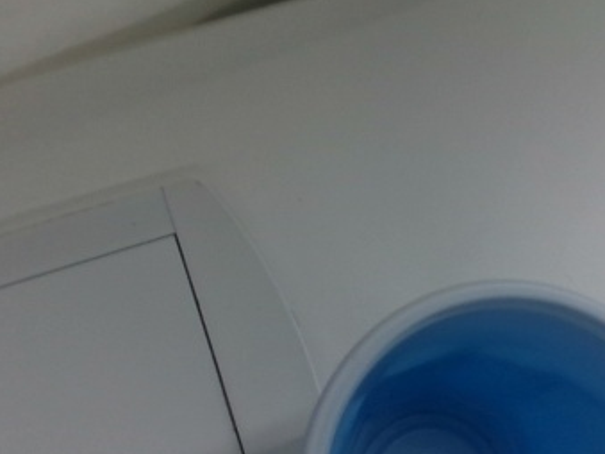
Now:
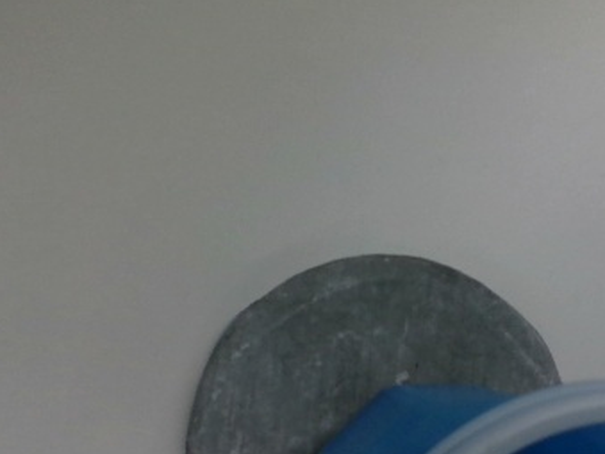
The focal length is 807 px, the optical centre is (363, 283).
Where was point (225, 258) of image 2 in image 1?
out of view
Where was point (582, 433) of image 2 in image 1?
out of view
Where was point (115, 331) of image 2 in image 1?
out of view
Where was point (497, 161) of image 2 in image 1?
out of view
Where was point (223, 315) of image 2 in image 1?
out of view
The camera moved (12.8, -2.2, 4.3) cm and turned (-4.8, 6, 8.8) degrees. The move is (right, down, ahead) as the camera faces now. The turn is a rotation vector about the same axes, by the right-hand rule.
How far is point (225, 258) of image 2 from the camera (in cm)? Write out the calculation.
Same point in image 1: out of view, so can't triangulate
Depth by eye ≈ 18.6 cm
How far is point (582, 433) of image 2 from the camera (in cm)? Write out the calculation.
Same point in image 1: out of view, so can't triangulate
Depth by eye ≈ 18.0 cm
